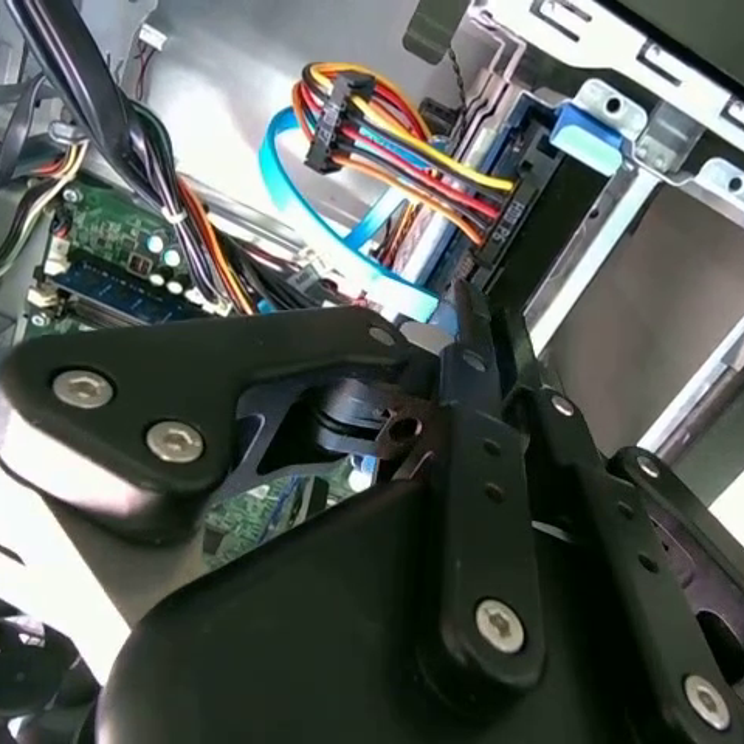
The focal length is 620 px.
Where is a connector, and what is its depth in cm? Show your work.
Location: (351, 84)
Edges: (316, 169), (360, 73)
Span in pixels = sqrt((360 - 316)^2 + (169 - 73)^2) = 106 px
Real span: about 2.5 cm
Depth = focal length * real span / span in pixels = 620 * 2.5 / 106 = 14.6 cm
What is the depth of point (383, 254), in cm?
24.5
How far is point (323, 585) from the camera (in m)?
0.069
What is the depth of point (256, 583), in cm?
6.5
